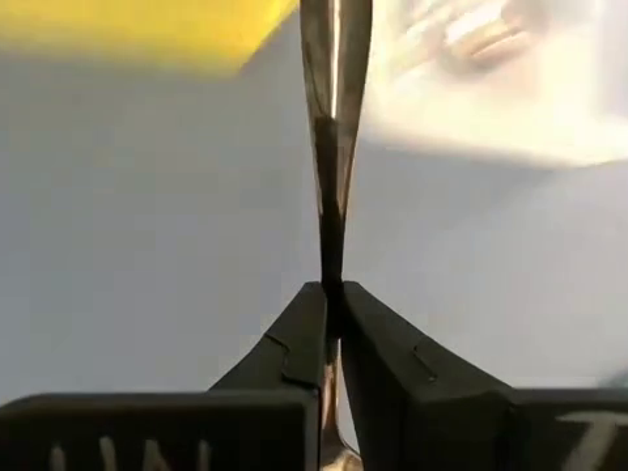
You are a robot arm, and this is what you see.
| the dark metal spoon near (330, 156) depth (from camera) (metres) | 0.097 |
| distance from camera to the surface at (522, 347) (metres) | 0.259 |
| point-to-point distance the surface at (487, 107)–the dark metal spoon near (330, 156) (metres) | 0.216 |
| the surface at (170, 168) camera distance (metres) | 0.209 |
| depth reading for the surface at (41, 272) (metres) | 0.185 |
